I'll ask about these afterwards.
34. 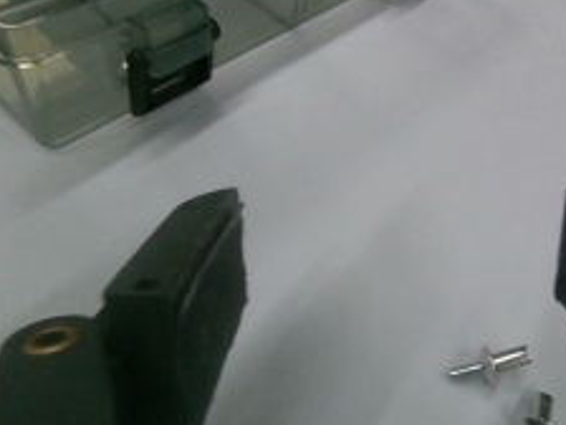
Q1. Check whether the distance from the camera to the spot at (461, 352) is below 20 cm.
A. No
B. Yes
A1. B

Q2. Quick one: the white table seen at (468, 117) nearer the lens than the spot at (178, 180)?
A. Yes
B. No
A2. B

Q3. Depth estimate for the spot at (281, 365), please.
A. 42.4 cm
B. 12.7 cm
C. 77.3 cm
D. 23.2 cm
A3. B

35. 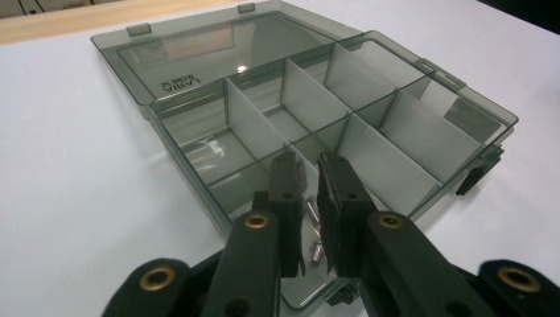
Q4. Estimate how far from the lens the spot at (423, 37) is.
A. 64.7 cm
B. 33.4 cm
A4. B

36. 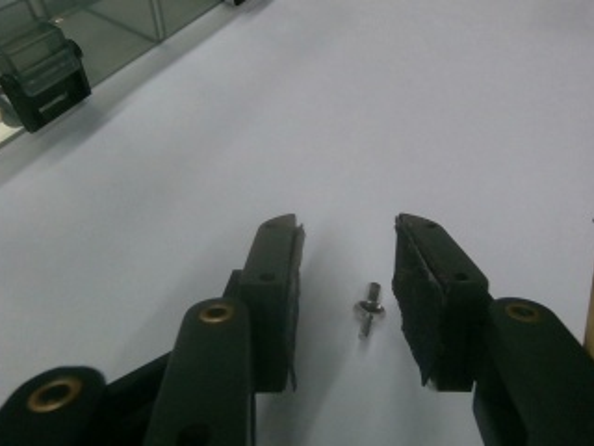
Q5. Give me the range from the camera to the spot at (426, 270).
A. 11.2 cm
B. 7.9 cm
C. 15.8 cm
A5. B

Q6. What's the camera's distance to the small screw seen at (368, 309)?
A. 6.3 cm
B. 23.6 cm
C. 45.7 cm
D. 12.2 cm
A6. D

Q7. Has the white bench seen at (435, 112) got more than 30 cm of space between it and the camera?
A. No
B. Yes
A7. A

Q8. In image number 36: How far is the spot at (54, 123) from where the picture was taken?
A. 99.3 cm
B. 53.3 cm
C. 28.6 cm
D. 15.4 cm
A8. D

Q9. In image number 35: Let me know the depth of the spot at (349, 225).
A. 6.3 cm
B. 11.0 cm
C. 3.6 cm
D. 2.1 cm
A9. A

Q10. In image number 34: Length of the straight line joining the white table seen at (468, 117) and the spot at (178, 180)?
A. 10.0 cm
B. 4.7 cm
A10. A

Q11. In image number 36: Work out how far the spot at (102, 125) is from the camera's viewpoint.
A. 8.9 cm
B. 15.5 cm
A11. B

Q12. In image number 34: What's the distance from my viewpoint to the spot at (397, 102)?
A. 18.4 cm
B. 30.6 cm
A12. A

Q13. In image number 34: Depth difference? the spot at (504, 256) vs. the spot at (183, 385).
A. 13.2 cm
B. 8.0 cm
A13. B

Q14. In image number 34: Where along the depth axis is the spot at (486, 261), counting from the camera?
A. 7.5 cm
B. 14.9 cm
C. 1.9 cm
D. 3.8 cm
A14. B

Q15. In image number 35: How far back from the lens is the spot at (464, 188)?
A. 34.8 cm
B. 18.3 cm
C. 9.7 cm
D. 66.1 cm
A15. B

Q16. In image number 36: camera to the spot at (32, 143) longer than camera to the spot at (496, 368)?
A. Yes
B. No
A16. A

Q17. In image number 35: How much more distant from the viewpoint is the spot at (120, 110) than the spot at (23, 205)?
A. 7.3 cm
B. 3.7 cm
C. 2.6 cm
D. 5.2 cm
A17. D

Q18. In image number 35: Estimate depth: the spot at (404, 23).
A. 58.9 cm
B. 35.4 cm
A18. B

